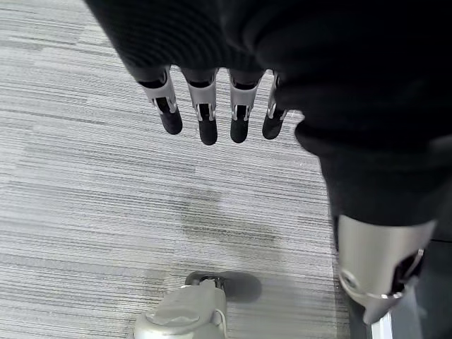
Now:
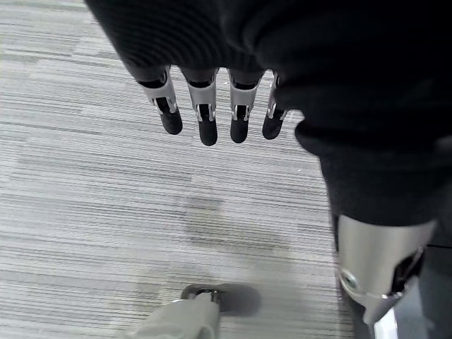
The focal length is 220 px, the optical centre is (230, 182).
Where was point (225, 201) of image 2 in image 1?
[228, 193]
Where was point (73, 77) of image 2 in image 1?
[77, 66]
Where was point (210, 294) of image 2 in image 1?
[213, 280]
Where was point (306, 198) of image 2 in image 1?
[306, 191]
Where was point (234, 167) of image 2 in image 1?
[236, 160]
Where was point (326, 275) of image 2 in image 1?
[324, 266]
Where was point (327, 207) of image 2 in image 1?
[326, 201]
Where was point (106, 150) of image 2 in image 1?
[112, 140]
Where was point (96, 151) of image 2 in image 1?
[102, 141]
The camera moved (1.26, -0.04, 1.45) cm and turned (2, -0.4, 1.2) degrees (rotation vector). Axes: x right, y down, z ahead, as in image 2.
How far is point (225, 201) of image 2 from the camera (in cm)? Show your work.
Same point in image 1: (228, 193)
Lens distortion: small
Corrected for the turn = (228, 193) rotated by (-2, 0.4, -1.2) degrees = (230, 201)
Parallax in x = 230 - 225 = 5 px, too small to triangulate
Depth ≈ 56.2 cm
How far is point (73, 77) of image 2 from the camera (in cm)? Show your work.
Same point in image 1: (77, 66)
Lens distortion: small
Corrected for the turn = (77, 66) rotated by (-2, 0.4, -1.2) degrees = (80, 79)
Parallax in x = 80 - 73 = 7 px, too small to triangulate
Depth ≈ 65.7 cm
